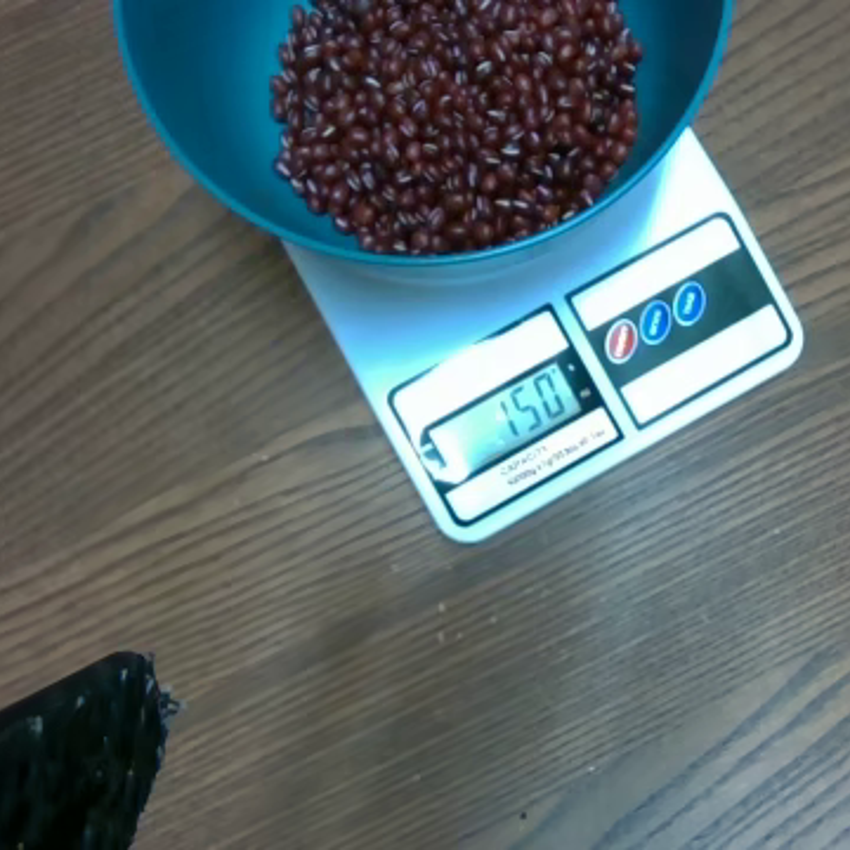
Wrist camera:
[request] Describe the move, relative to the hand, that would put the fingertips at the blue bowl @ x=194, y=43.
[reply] 0.102 m to the left, 0.075 m up and 0.185 m forward in the hand's frame.
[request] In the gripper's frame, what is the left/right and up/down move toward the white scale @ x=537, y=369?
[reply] Aligning the claw with the white scale @ x=537, y=369 in gripper coordinates takes 0.001 m to the right and 0.031 m down.
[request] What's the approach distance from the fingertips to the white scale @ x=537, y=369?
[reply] It's 0.187 m.
